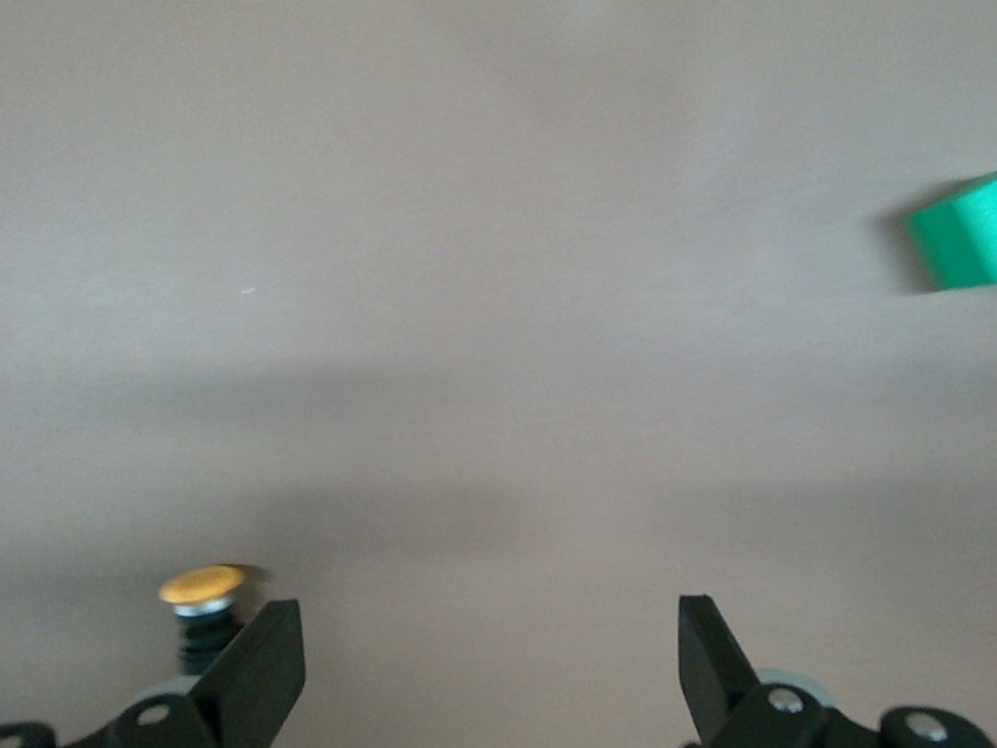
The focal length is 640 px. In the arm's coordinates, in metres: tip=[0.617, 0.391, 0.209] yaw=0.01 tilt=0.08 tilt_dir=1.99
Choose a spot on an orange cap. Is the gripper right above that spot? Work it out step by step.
Orange cap: at (202, 588)
Going straight down, the gripper lands at: (522, 462)
Offset right in the image ≈ -0.174 m
Offset up in the image ≈ -0.062 m
Image right, in the arm's axes = (cos(yaw), sin(yaw)) = (cos(0.01), sin(0.01)) = (1.000, 0.010)
Image up, in the arm's axes = (-sin(yaw), cos(yaw)) = (-0.010, 1.000)
Move = offset right · image right + offset up · image up = -0.174 · (1.000, 0.010) + (-0.062) · (-0.010, 1.000) = (-0.173, -0.064) m
Goal = tip + move = (0.617, 0.391) + (-0.173, -0.064) = (0.444, 0.327) m
Distance to move = √((-0.173)² + (-0.064)²) = 0.184 m
Lined up (within 0.02 m)? 0.184 ≥ 0.02, so no
